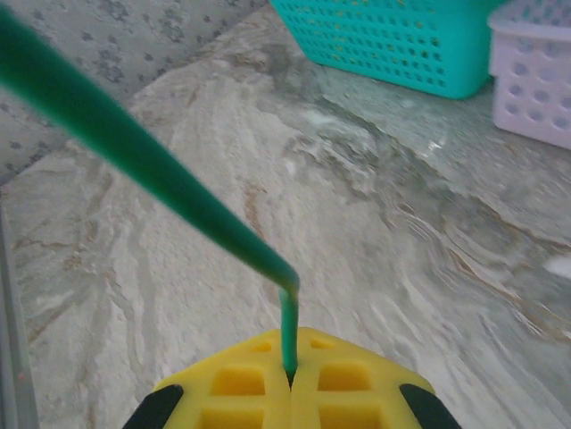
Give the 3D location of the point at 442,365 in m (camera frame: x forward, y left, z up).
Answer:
(0.174, -0.078, -0.076)

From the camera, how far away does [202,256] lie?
0.885 ft

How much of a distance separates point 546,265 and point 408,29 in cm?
17.6

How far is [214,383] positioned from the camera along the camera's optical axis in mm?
67

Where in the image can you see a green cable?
(161, 171)

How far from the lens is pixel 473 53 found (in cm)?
23.4

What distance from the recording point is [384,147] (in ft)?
0.911

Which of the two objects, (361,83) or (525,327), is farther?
(361,83)

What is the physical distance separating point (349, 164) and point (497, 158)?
0.104m

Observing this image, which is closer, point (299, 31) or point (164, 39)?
point (299, 31)

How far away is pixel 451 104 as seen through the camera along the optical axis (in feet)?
0.930

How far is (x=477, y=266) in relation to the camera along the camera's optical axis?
198 mm

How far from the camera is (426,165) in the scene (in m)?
0.254

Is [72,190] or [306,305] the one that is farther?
[72,190]

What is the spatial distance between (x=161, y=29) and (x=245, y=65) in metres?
0.194

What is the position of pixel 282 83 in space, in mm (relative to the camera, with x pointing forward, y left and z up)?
(387, 5, 146)

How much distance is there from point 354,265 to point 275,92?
9.28 inches

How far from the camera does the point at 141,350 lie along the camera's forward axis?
23.5 cm
